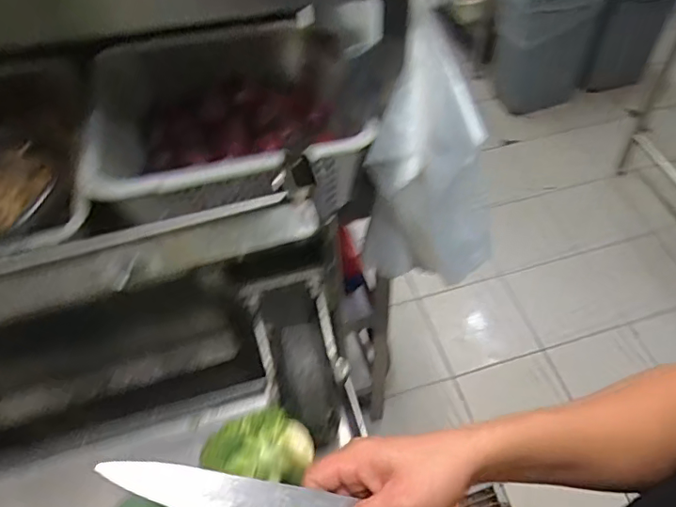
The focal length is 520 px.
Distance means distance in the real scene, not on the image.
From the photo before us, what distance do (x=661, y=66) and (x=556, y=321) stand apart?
133.0 cm

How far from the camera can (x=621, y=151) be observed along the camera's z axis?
2107 mm

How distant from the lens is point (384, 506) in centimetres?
33.4

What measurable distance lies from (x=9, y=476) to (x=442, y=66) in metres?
0.68

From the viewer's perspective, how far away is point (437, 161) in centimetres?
66.3

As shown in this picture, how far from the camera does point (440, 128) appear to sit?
656 mm

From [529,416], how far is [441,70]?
0.42 metres

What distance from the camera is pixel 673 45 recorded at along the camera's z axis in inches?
86.68

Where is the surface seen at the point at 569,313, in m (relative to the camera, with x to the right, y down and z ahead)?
(0.819, 0.213, 1.782)

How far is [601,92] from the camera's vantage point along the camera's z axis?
228.5 centimetres

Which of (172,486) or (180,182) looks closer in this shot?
(172,486)

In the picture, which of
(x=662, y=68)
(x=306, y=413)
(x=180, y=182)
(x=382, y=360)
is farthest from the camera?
(x=662, y=68)

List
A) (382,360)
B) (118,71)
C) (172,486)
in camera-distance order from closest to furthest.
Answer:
(172,486) → (118,71) → (382,360)

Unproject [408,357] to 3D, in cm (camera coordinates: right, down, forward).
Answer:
(21.8, 32.2, 157.6)

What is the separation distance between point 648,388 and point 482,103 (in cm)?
224.9

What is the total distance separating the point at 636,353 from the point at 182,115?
1.52 meters

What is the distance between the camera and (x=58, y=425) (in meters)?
0.69

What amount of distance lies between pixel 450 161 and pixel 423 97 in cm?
8.4

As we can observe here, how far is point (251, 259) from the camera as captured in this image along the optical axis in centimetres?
53.0

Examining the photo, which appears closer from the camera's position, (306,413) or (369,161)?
(306,413)

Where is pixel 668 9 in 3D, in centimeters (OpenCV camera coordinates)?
(135.6, -99.3, 212.6)

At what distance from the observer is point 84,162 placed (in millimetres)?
634

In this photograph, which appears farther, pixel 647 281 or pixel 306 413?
pixel 647 281
